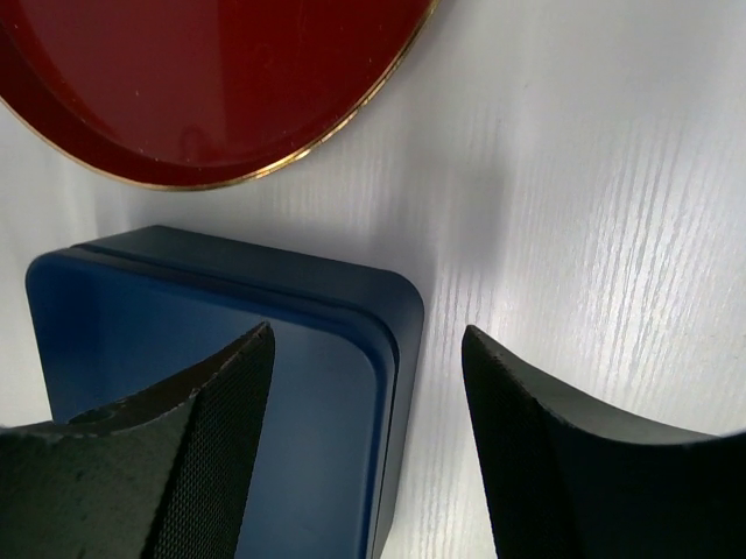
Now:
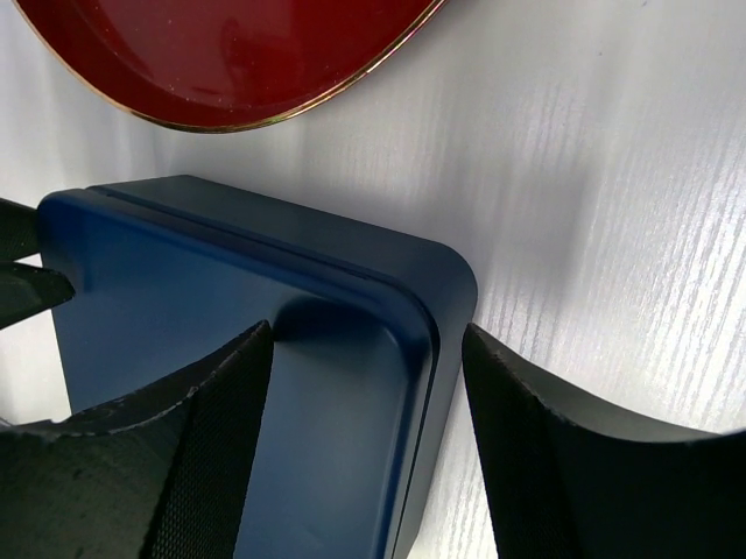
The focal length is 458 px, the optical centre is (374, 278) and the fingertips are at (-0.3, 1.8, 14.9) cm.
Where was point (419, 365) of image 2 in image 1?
[385, 376]
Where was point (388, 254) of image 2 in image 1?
[348, 283]
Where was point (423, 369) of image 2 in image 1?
[388, 379]
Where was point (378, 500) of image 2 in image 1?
[359, 496]
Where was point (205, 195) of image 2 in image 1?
[180, 243]
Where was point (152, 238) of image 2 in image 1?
[142, 289]
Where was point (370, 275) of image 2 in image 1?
[336, 303]
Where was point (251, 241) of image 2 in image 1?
[229, 283]
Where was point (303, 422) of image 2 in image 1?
[289, 435]
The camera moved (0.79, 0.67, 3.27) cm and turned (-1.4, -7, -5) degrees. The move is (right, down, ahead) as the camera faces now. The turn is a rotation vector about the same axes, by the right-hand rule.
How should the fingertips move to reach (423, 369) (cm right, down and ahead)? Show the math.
Same point in image 1: (388, 379)
Lens distortion: small, but the point shifts too little to triangulate reliably
Depth ~ 13.8 cm
Right of the camera = (x - centre x) * depth / focal length = (423 - 374) * 13.8 / 458 = 1.5 cm
Down from the camera = (y - centre y) * depth / focal length = (369 - 278) * 13.8 / 458 = 2.7 cm
Offset = (right, down, depth) - fingertips = (1.5, 2.7, 13.8) - (-0.3, 1.8, 14.9) = (1.8, 0.9, -1.1) cm
Between the fingers? yes
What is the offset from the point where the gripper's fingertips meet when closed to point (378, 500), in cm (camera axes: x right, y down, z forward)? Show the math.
Same point in image 1: (359, 496)
Lens distortion: small
Without the rotation = (359, 496) rotated by (1.4, 7, 5) degrees = (397, 483)
Parallax in x = 397 - 378 = 19 px
Pixels from centre = 397 - 374 = 23 px
Depth = (focal length * move right - pixels from centre * move ahead) / parallax = (458 * 0.79 - 23 * 3.27) / 19 = (361.82 - 75.21) / 19 = 286.61 / 19 = 15.1 cm
Right of the camera = (x - centre x) * depth / focal length = (378 - 374) * 15.1 / 458 = 0.1 cm
Down from the camera = (y - centre y) * depth / focal length = (500 - 278) * 15.1 / 458 = 7.3 cm
Offset = (right, down, depth) - fingertips = (0.1, 7.3, 15.1) - (-0.3, 1.8, 14.9) = (0.4, 5.5, 0.2) cm
Between the fingers? no
